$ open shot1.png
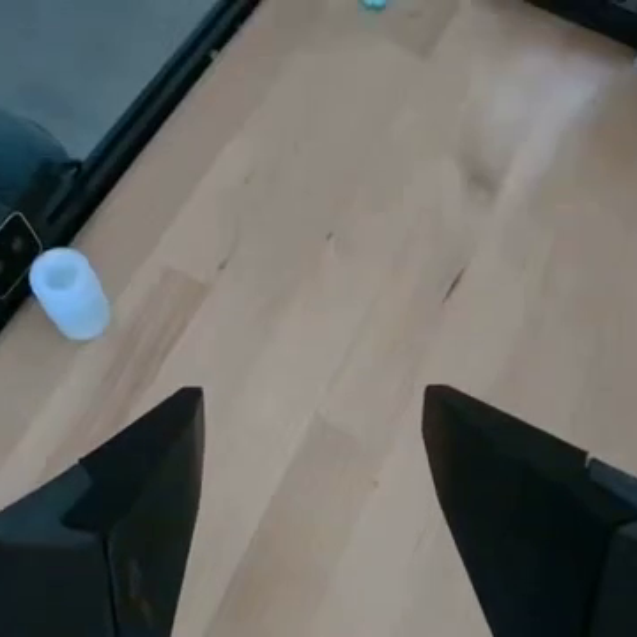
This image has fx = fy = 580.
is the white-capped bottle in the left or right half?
Left.

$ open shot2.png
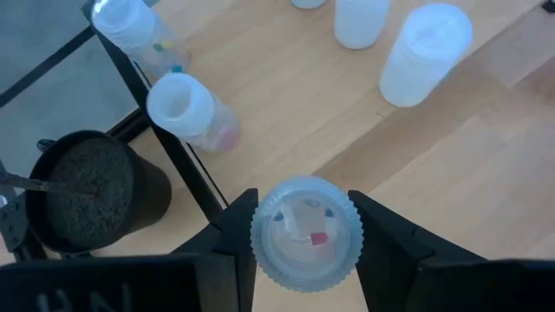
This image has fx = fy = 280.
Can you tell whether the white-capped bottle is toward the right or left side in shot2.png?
Right.

